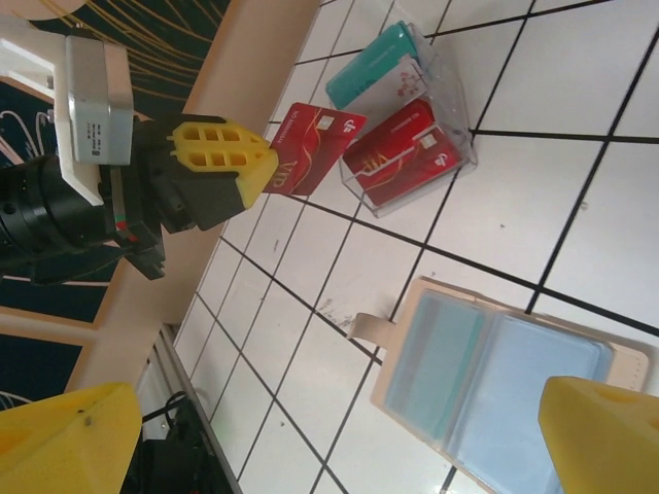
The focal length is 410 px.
I need to know: is the red credit card at <310, 150> nearer the camera than point <609, 409> is?
Answer:
No
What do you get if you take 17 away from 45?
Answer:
It's 28.
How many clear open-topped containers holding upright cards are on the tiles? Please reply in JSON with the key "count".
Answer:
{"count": 1}
Tell me the depth offset from point <524, 432> to point <607, 37>. Report lengths in centimeters.
Answer:
4.1cm
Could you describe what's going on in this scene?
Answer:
A robot arm with a yellow-tipped gripper is holding a red card next to a clear container of more cards. Below them, a beige card holder with clear pockets lies open on a white tiled surface. Dark panels and some cables can be seen off to the left.
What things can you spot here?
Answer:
I can see a robot arm with a yellow gripper, red cards, a clear container, a beige holder with clear pockets, white tiles and some cables.
Say how far the red credit card at <310, 150> is from point <519, 305>. Report lengths in centimeters.
Answer:
16.7cm
